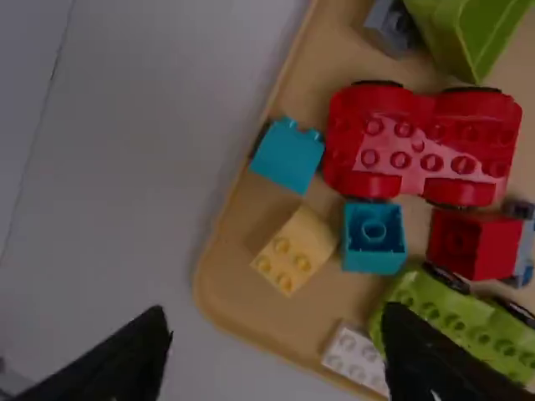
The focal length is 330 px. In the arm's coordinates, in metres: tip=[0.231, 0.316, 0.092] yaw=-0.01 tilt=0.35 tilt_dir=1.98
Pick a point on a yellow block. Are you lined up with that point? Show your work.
Yellow block: pixel (294, 251)
Going straight down, the gripper lands at: (300, 238)
Gap right in the picture ≈ -0.003 m
Gap up in the picture ≈ -0.008 m
Picture right, in the arm's axes = (cos(yaw), sin(yaw)) = (cos(-0.01), sin(-0.01)) = (1.000, -0.010)
Picture up, in the arm's axes = (-sin(yaw), cos(yaw)) = (0.010, 1.000)
Move = gap right × picture right + gap up × picture up = -0.003 × (1.000, -0.010) + (-0.008) × (0.010, 1.000) = (-0.003, -0.008) m
Goal = tip + move = (0.231, 0.316) + (-0.003, -0.008) = (0.228, 0.308) m
Distance to move = √((-0.003)² + (-0.008)²) = 0.009 m
Lined up (within 0.02 m)? 0.009 < 0.02, so yes
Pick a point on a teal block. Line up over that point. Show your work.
Teal block: pixel (374, 238)
Going straight down, the gripper lands at: (300, 238)
Gap right in the picture ≈ 0.042 m
Gap up in the picture ≈ 0.002 m
Picture right, in the arm's axes = (cos(yaw), sin(yaw)) = (cos(-0.01), sin(-0.01)) = (1.000, -0.010)
Picture up, in the arm's axes = (-sin(yaw), cos(yaw)) = (0.010, 1.000)
Move = gap right × picture right + gap up × picture up = 0.042 × (1.000, -0.010) + 0.002 × (0.010, 1.000) = (0.042, 0.002) m
Goal = tip + move = (0.231, 0.316) + (0.042, 0.002) = (0.273, 0.318) m
Distance to move = √(0.042² + 0.002²) = 0.042 m
Lined up before moving (within 0.02 m)? 0.042 ≥ 0.02, so no
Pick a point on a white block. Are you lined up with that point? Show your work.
White block: pixel (355, 360)
Going straight down, the gripper lands at: (300, 238)
Gap right in the picture ≈ 0.037 m
Gap up in the picture ≈ -0.086 m
Picture right, in the arm's axes = (cos(yaw), sin(yaw)) = (cos(-0.01), sin(-0.01)) = (1.000, -0.010)
Picture up, in the arm's axes = (-sin(yaw), cos(yaw)) = (0.010, 1.000)
Move = gap right × picture right + gap up × picture up = 0.037 × (1.000, -0.010) + (-0.086) × (0.010, 1.000) = (0.036, -0.086) m
Goal = tip + move = (0.231, 0.316) + (0.036, -0.086) = (0.267, 0.230) m
Distance to move = √(0.036² + (-0.086)²) = 0.093 m
Lined up (within 0.02 m)? 0.093 ≥ 0.02, so no
